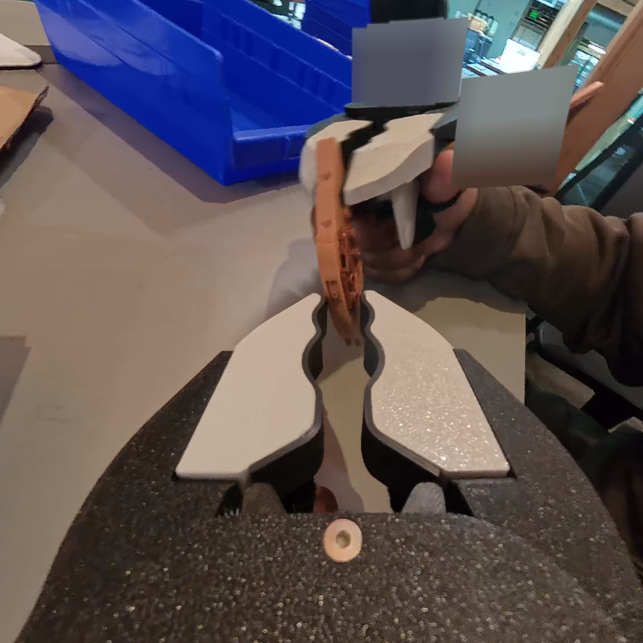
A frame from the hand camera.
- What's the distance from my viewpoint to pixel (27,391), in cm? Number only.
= 15.5
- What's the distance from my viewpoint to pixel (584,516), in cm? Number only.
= 5.3
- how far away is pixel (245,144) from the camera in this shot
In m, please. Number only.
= 0.272
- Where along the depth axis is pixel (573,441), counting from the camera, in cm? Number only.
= 38.1
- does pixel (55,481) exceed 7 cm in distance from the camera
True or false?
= true
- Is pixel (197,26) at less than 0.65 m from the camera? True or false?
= true
